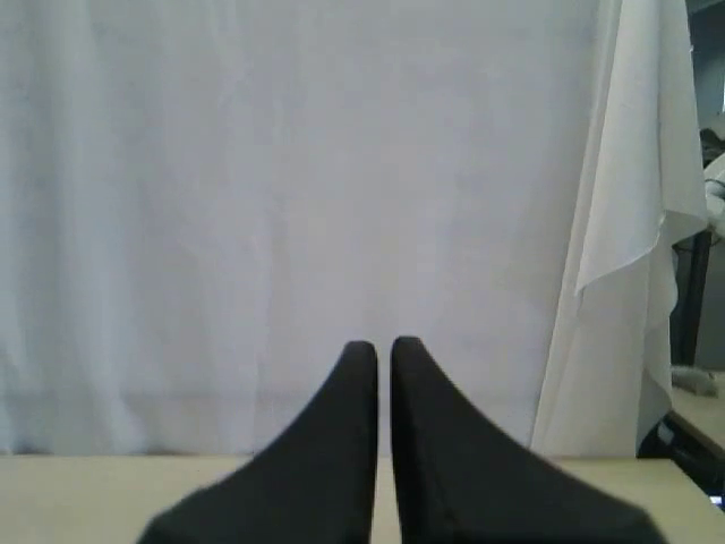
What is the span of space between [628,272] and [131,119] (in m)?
0.803

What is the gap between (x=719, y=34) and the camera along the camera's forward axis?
2738mm

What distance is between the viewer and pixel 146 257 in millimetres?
882

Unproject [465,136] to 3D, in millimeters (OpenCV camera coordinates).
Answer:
(158, -173, 855)

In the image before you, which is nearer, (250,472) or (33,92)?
(250,472)

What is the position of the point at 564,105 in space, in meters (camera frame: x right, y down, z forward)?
(0.308, -0.218, 0.852)

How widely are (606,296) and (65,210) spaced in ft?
2.831

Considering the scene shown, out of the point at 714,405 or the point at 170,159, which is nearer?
the point at 170,159

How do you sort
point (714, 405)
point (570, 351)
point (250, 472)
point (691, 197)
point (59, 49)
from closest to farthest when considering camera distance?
1. point (250, 472)
2. point (59, 49)
3. point (691, 197)
4. point (570, 351)
5. point (714, 405)

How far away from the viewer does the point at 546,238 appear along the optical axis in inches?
35.08

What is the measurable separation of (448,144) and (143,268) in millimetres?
514

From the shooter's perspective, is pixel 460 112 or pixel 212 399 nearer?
pixel 460 112

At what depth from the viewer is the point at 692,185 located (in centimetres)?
86.2

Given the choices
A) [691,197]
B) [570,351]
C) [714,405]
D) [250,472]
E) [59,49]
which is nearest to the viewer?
[250,472]

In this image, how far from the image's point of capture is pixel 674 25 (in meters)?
0.812

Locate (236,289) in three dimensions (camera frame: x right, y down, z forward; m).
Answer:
(-0.201, 0.064, 0.896)

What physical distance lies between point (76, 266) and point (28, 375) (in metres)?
0.209

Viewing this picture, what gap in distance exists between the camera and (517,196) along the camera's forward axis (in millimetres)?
876

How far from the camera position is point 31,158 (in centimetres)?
84.4

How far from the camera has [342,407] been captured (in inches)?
3.41

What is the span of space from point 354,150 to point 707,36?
8.811 ft

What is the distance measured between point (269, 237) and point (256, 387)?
0.845 feet

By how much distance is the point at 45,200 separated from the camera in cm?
85.8
